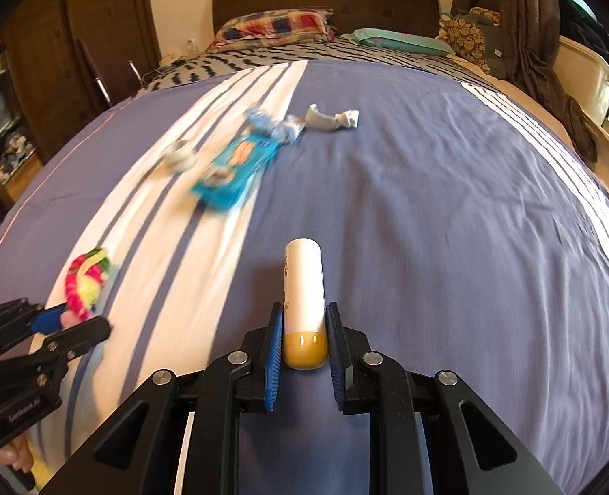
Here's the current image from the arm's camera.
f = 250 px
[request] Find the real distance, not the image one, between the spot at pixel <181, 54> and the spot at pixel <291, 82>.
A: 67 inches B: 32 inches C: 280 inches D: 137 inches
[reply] A: 67 inches
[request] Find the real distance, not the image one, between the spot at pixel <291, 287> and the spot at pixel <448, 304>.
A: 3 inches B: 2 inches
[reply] A: 3 inches
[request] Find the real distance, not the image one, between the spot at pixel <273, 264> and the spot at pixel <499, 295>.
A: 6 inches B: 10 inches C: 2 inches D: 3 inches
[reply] A: 6 inches
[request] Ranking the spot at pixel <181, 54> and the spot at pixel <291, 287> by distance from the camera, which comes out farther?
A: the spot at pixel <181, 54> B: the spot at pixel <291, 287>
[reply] A: the spot at pixel <181, 54>
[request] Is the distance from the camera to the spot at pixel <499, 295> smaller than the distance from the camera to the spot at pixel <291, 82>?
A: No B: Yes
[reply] B: Yes
